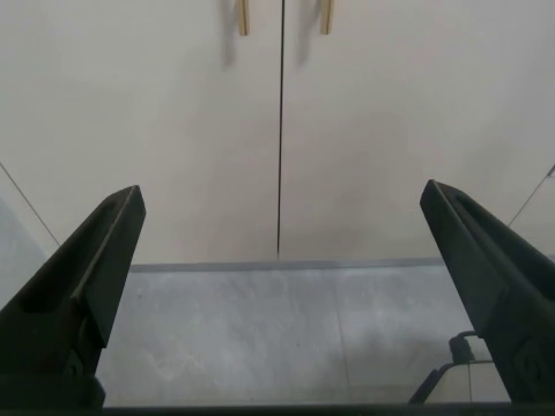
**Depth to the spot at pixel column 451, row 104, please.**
Looks like 446 mm.

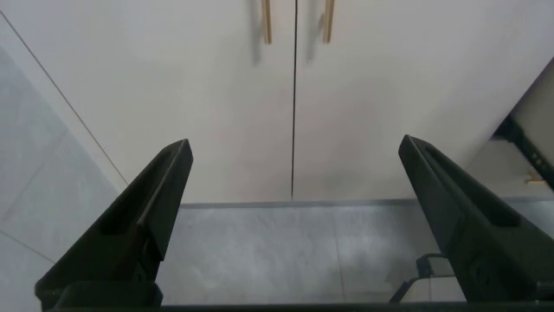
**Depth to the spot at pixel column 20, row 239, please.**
Looks like 439 mm.

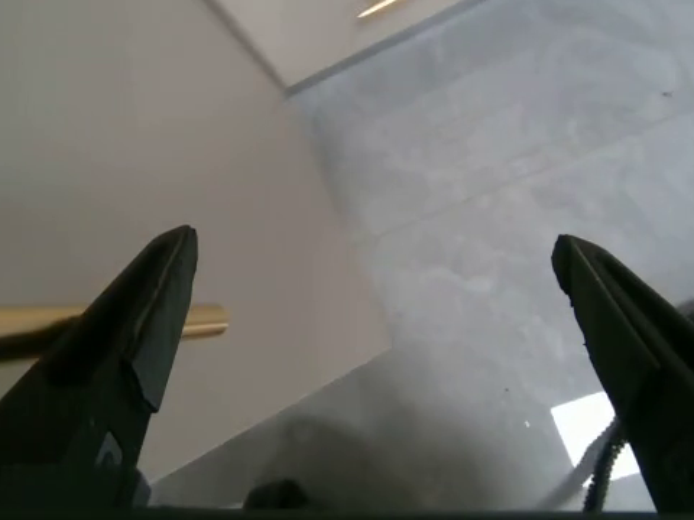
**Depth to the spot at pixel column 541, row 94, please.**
Looks like 639 mm.

